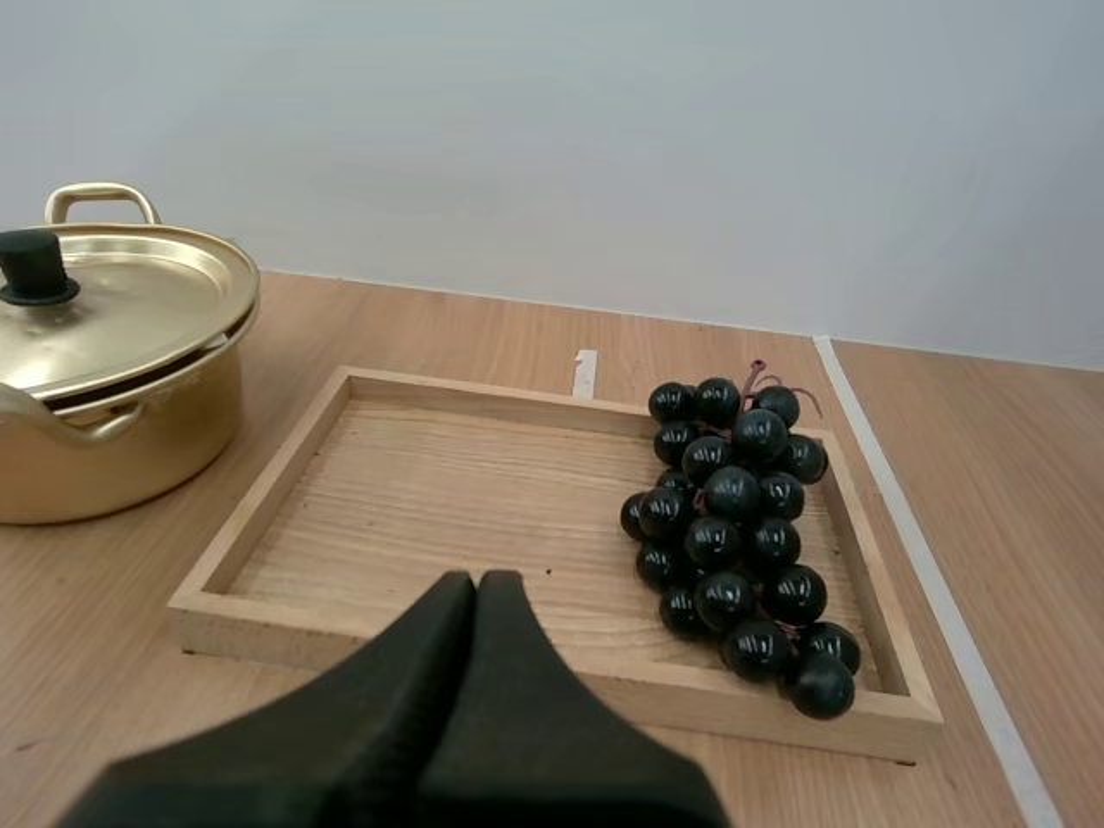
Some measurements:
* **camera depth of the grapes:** 0.239m
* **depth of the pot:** 0.245m
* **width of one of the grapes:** 0.018m
